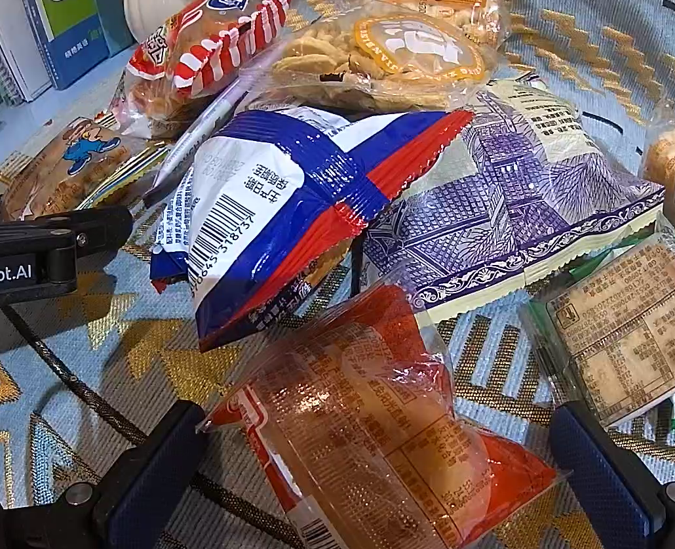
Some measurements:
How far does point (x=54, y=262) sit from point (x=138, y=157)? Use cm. 7.3 cm
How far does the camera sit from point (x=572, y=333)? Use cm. 10.1 cm
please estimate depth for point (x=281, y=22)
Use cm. 19.7 cm
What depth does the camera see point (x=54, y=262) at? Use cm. 10.4 cm
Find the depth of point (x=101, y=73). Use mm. 331 mm
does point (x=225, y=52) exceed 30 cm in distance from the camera No
